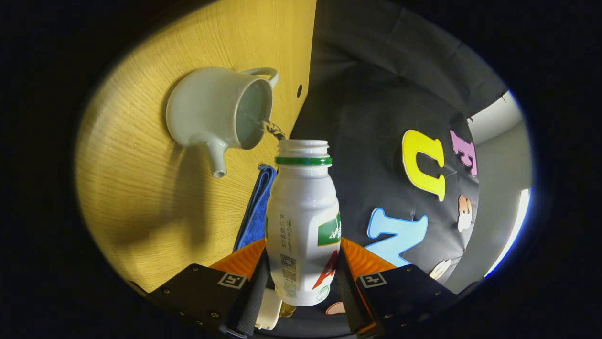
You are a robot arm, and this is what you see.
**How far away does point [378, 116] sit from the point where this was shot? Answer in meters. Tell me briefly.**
Depth: 0.532 meters.

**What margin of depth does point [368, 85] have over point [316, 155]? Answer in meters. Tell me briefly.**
Roughly 0.446 meters farther from the camera.

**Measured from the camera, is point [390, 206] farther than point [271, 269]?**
Yes

